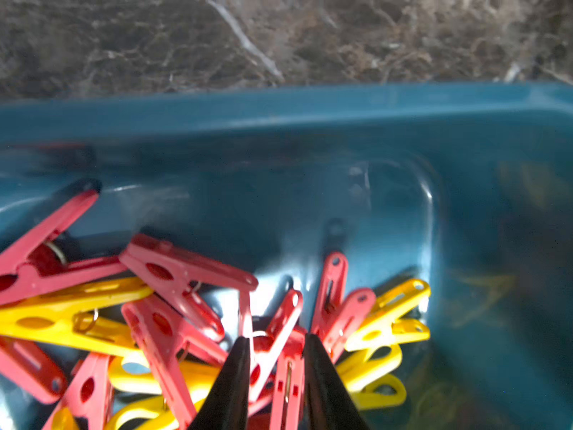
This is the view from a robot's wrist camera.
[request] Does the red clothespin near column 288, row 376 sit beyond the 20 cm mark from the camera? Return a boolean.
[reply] false
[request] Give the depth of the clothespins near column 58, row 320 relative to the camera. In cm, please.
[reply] Around 8.8 cm.
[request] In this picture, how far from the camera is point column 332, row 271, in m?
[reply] About 0.129 m from the camera.
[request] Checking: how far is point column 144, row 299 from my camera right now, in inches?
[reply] 3.8 in from the camera.
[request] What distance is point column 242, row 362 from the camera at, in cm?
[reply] Looks like 7.9 cm.
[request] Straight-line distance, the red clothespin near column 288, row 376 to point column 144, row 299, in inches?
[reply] My estimate is 2.9 in.
